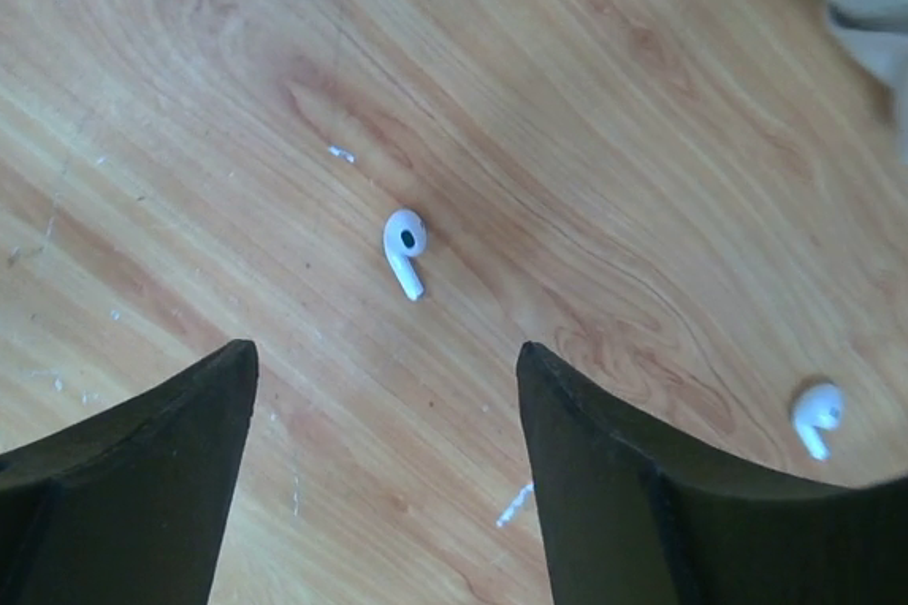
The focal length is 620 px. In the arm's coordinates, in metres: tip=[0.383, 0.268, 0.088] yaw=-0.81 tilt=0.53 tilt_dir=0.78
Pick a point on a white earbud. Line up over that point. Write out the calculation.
White earbud: pixel (404, 238)
Where the gripper would land: (395, 272)
Offset right in the image: about 0.003 m
Offset up in the image: about 0.013 m
Image right, in the arm's axes = (cos(yaw), sin(yaw)) = (cos(-0.81), sin(-0.81)) = (0.689, -0.724)
Image up, in the arm's axes = (-sin(yaw), cos(yaw)) = (0.724, 0.689)
Move = offset right * image right + offset up * image up = 0.003 * (0.689, -0.724) + 0.013 * (0.724, 0.689) = (0.011, 0.007) m
Goal = tip + move = (0.383, 0.268) + (0.011, 0.007) = (0.394, 0.275) m
Length of the move = sqrt(0.011^2 + 0.007^2) = 0.013 m
Lined up already (within 0.02 m)? 0.013 < 0.02, so yes
